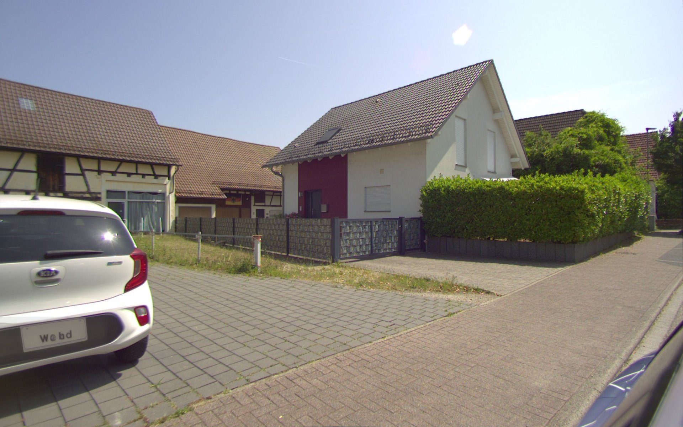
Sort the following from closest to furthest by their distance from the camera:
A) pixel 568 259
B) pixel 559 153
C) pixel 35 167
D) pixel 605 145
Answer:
pixel 568 259
pixel 35 167
pixel 559 153
pixel 605 145

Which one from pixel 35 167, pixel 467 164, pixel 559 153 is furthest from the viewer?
pixel 559 153

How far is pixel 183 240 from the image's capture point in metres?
19.5

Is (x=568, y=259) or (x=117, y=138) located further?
(x=117, y=138)

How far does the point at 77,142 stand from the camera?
19.4 metres

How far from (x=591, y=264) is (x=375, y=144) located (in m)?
8.34

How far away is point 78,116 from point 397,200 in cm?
1967

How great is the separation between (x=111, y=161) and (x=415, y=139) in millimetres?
17419

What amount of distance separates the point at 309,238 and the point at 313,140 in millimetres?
9696

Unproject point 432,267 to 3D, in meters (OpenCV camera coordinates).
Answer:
(2.59, 1.51, 9.61)

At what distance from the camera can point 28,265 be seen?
2479 millimetres

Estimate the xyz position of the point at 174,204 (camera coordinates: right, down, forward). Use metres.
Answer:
(-10.93, -0.34, 23.80)

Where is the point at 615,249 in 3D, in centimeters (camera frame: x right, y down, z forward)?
(1043, 144, 1321)

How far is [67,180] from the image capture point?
18717 millimetres

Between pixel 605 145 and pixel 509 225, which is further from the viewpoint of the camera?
pixel 605 145

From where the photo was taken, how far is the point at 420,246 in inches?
534

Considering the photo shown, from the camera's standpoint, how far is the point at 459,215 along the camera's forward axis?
41.5 ft

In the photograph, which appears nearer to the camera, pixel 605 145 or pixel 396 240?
pixel 396 240

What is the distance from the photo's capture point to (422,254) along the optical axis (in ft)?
40.6

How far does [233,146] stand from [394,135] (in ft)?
74.3

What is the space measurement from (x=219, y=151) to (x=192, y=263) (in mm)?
23885

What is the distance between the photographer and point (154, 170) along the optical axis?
22.1m

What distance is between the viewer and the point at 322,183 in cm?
1821
